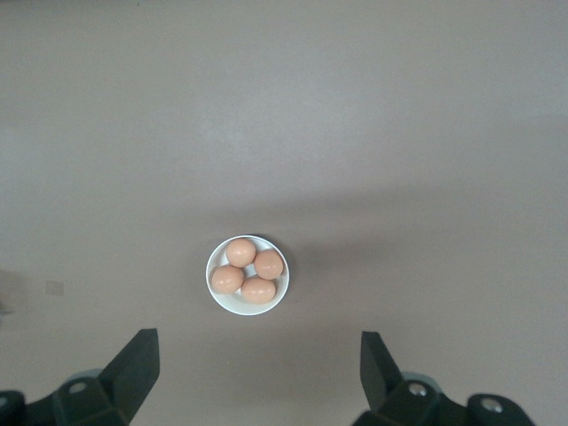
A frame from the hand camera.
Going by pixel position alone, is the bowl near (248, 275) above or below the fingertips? above
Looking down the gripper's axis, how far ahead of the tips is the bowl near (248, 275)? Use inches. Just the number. 13.6
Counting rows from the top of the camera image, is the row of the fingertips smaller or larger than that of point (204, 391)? smaller
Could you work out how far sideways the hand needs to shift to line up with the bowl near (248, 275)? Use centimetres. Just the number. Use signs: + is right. -4.2
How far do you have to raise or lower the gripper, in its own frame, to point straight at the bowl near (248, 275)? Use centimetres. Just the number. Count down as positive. 7.2
